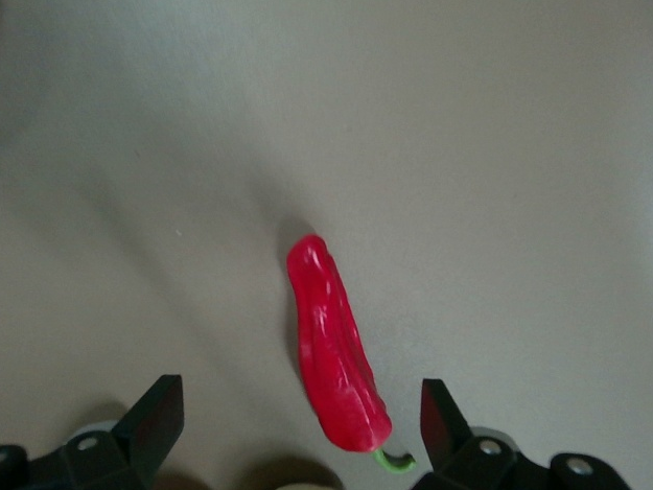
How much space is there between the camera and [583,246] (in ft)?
0.90

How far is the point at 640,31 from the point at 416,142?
16.3 centimetres

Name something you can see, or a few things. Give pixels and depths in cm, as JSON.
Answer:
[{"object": "chili", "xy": [334, 349], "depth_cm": 22.4}]

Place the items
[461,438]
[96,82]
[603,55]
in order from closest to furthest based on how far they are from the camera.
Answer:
[461,438]
[96,82]
[603,55]

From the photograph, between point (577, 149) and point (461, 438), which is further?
point (577, 149)

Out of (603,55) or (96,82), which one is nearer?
(96,82)

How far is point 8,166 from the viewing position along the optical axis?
0.23 m

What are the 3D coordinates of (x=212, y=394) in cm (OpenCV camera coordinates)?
(-7.3, 9.5, 25.6)

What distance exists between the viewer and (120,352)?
0.25 meters

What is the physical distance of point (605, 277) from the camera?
0.28 meters

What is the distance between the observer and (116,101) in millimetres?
229

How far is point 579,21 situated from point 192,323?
307 mm

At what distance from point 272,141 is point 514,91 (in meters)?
0.16

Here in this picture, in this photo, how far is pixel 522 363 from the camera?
0.916ft

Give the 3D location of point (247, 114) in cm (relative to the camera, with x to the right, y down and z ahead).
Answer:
(-4.7, -7.7, 23.8)

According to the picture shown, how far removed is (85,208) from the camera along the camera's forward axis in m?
0.23

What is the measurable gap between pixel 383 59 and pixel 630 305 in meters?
0.24

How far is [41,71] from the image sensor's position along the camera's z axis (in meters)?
0.22
